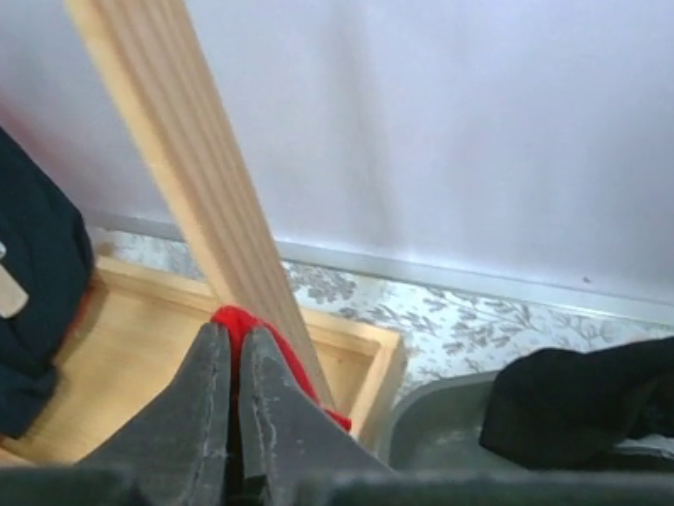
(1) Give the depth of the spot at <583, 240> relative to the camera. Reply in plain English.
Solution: Around 68.2 cm.
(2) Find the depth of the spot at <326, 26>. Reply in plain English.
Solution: It's roughly 57.6 cm from the lens.
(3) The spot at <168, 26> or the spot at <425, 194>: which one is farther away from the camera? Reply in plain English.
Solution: The farther one is the spot at <425, 194>.
